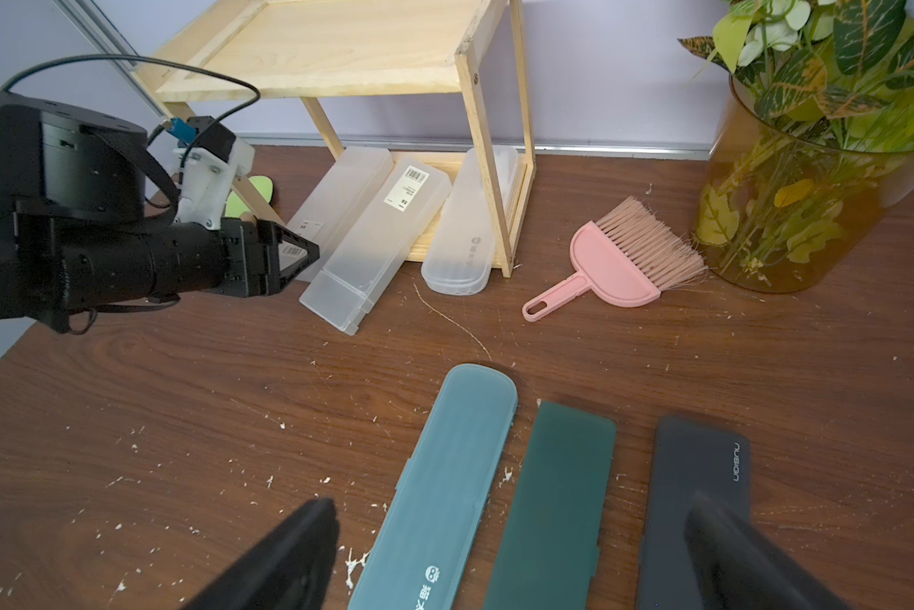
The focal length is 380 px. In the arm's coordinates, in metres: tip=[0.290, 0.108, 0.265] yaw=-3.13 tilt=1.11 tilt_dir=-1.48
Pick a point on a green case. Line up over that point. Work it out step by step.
Green case: pixel (549, 552)
Where the gripper would land: (547, 582)
Offset right in the image ≈ 0.003 m
Offset up in the image ≈ 0.018 m
Image right, in the arm's axes = (cos(yaw), sin(yaw)) = (cos(-3.13), sin(-3.13)) = (-1.000, -0.012)
Image up, in the arm's axes = (-sin(yaw), cos(yaw)) = (0.012, -1.000)
Move = offset right × image right + offset up × image up = 0.003 × (-1.000, -0.012) + 0.018 × (0.012, -1.000) = (-0.003, -0.018) m
New position = tip + move = (0.290, 0.108) + (-0.003, -0.018) = (0.287, 0.090) m
Distance to move = √((-0.003)² + (-0.018)²) = 0.018 m
Already lined up (within 0.02 m)? 0.018 < 0.02, so yes
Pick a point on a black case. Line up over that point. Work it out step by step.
Black case: pixel (699, 455)
Where the gripper would land: (547, 582)
Offset right in the image ≈ 0.127 m
Offset up in the image ≈ 0.079 m
Image right, in the arm's axes = (cos(yaw), sin(yaw)) = (cos(-3.13), sin(-3.13)) = (-1.000, -0.012)
Image up, in the arm's axes = (-sin(yaw), cos(yaw)) = (0.012, -1.000)
Move = offset right × image right + offset up × image up = 0.127 × (-1.000, -0.012) + 0.079 × (0.012, -1.000) = (-0.126, -0.081) m
New position = tip + move = (0.290, 0.108) + (-0.126, -0.081) = (0.164, 0.027) m
Distance to move = √((-0.126)² + (-0.081)²) = 0.150 m
Already lined up (within 0.02 m)? 0.150 ≥ 0.02, so no
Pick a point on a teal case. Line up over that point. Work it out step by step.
Teal case: pixel (410, 578)
Where the gripper would land: (547, 582)
Offset right in the image ≈ -0.106 m
Offset up in the image ≈ 0.002 m
Image right, in the arm's axes = (cos(yaw), sin(yaw)) = (cos(-3.13), sin(-3.13)) = (-1.000, -0.012)
Image up, in the arm's axes = (-sin(yaw), cos(yaw)) = (0.012, -1.000)
Move = offset right × image right + offset up × image up = -0.106 × (-1.000, -0.012) + 0.002 × (0.012, -1.000) = (0.106, -0.001) m
New position = tip + move = (0.290, 0.108) + (0.106, -0.001) = (0.396, 0.107) m
Distance to move = √(0.106² + (-0.001)²) = 0.106 m
Already lined up (within 0.02 m)? 0.106 ≥ 0.02, so no
